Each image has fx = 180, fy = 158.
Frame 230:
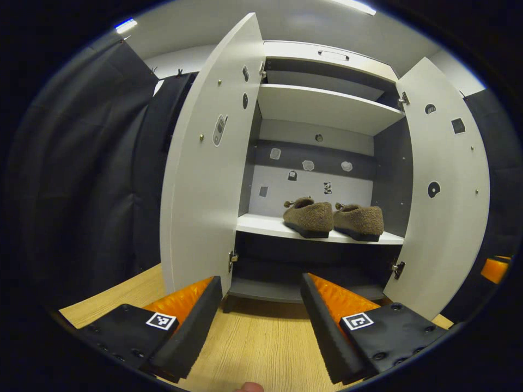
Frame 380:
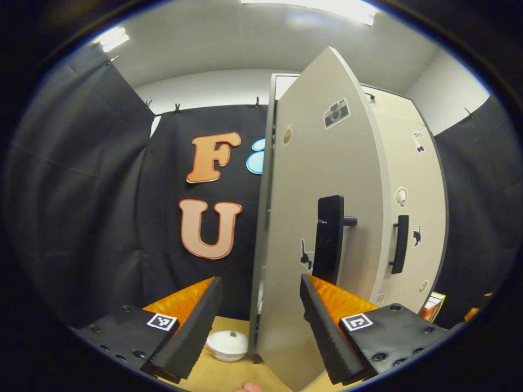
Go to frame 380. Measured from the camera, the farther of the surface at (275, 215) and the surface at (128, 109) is the surface at (128, 109).
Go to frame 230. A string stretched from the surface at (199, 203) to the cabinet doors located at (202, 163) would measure 2 in.
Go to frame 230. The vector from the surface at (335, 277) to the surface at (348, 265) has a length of 6 in.
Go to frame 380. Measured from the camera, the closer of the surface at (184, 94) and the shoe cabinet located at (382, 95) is the shoe cabinet located at (382, 95).
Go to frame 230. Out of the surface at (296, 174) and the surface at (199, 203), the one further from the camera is the surface at (296, 174).
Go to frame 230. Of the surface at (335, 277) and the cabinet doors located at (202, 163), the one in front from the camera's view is the cabinet doors located at (202, 163).
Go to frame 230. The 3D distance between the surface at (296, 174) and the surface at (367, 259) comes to 19 in.
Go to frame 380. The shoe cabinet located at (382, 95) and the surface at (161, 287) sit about 56 in from each other.
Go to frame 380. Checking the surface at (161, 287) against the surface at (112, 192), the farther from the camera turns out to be the surface at (161, 287).
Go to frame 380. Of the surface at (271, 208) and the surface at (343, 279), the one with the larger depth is the surface at (271, 208).
